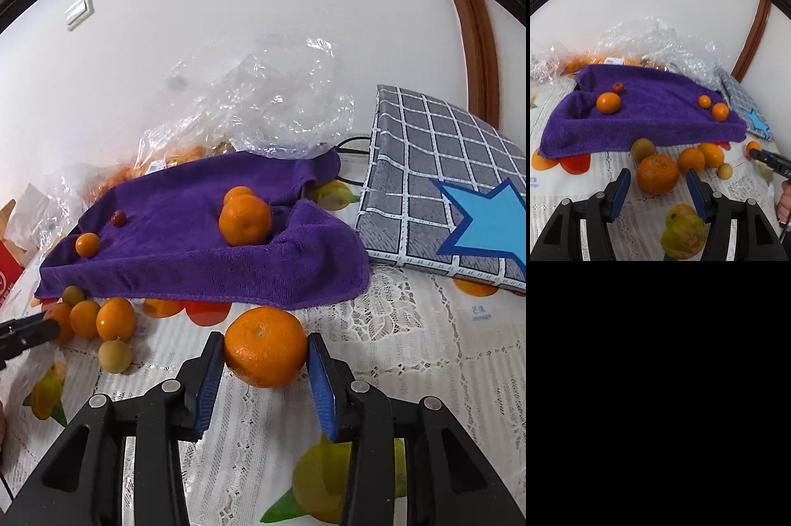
From the camera, how far is the point at [132, 385]? Give it in cm. Number only.
13.7
how far away is the point at [197, 83] from the camera in this shot
Give it in cm. Number only.
35.8
Along the viewing direction, how far away is the point at [410, 320]? Give it in cm. Number only.
12.9
From where this photo was taken, how far away is the point at [141, 326]? Give it in cm. Number only.
17.6
Along the viewing direction, how far away is the point at [258, 463]? Give it in cm. Number only.
9.2
closer one? the point at [346, 122] / the point at [198, 373]
point at [198, 373]
What's the distance between the point at [141, 326] and the point at [197, 83]? Give it in cm. Number only.
42.1
